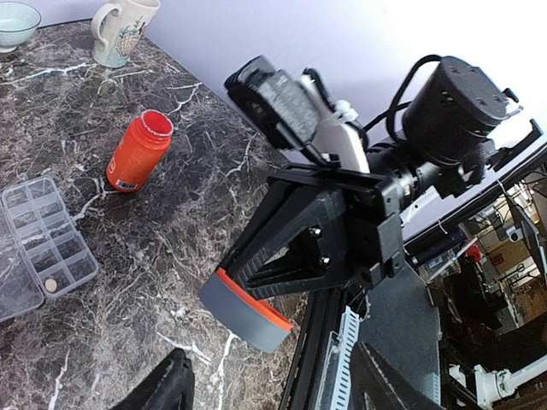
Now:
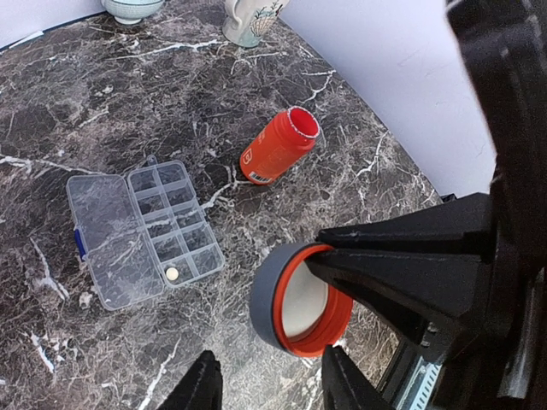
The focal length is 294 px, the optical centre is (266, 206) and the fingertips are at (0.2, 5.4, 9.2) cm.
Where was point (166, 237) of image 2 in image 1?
[41, 249]
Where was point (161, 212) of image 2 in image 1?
[35, 226]
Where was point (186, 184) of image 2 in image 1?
[56, 197]
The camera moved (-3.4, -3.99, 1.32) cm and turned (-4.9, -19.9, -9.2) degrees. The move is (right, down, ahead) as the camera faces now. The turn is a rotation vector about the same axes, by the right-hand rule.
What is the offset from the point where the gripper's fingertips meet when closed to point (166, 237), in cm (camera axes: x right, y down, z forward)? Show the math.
In image 1: (41, 249)
Lens distortion: significant, but it mostly cancels in the depth
With the camera's turn undone = (41, 249) rotated by (4.9, 19.9, 9.2) degrees = (172, 196)
Disparity in y = 196 − 237 = -41 px
Pixels from centre = 196 − 206 = -10 px
Depth = (focal length × move down − pixels from centre × move ahead) ÷ disparity = (294 × (-3.99) − (-10) × 1.32) ÷ (-41) = (-1173.06 − (-13.2)) ÷ (-41) = -1159.86 ÷ (-41) = 28.3 cm
Right of the camera ≈ -10.1 cm
Down from the camera ≈ 3.1 cm
From the fingertips = (right, down, depth) − fingertips = (-10.1, 3.1, 28.3) − (0.2, 5.4, 9.2) = (-10.3, -2.3, 19.1) cm
Between the fingers? no
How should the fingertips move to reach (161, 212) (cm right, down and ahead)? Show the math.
In image 1: (35, 226)
Lens distortion: too large to triangulate
Estimated depth ≈ 28.7 cm
Right of the camera ≈ -10.6 cm
Down from the camera ≈ 0.6 cm
From the fingertips = (right, down, depth) − fingertips = (-10.6, 0.6, 28.7) − (0.2, 5.4, 9.2) = (-10.8, -4.8, 19.5) cm
Between the fingers? no
